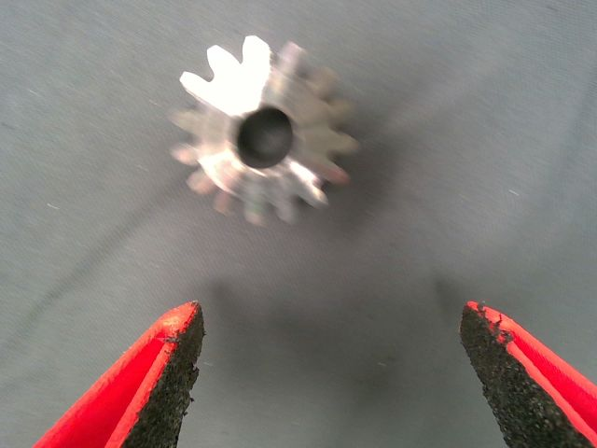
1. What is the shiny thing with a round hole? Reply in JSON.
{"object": "gear"}
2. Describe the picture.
A small silver gear lies on a plain dark grey surface, with two red and black gripper fingertips at the lower corners.
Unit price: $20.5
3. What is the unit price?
$20.5
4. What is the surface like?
It is a plain, dark grey surface.
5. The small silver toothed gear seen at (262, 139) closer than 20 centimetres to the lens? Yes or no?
Yes
